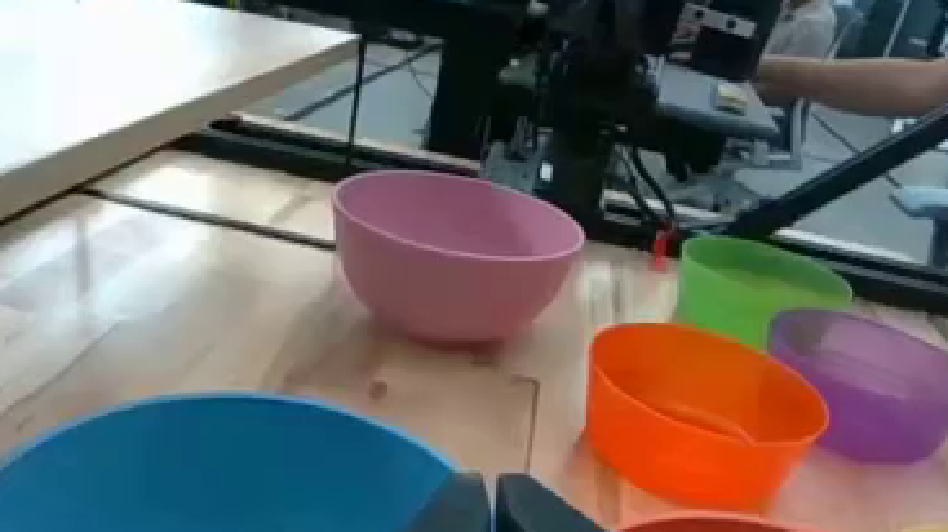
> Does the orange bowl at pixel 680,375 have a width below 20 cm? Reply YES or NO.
YES.
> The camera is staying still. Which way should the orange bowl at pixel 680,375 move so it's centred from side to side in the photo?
Left.
